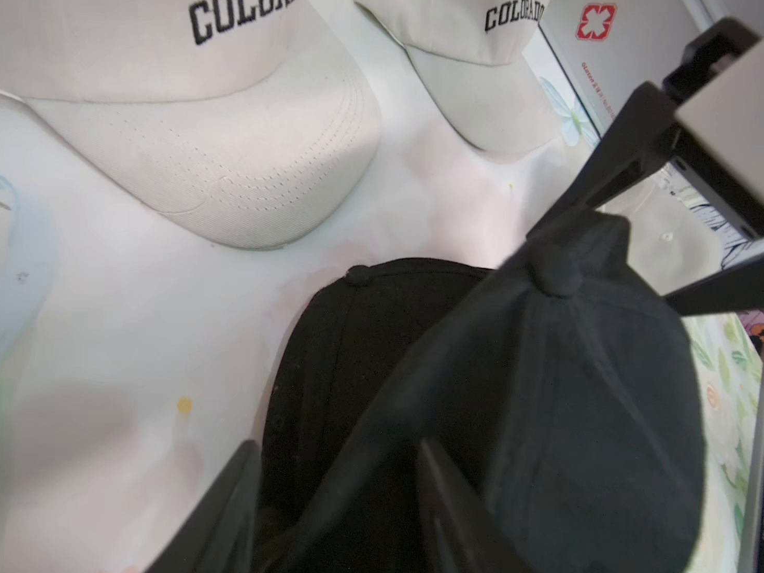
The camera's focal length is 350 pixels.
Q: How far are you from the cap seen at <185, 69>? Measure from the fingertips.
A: 16.3 cm
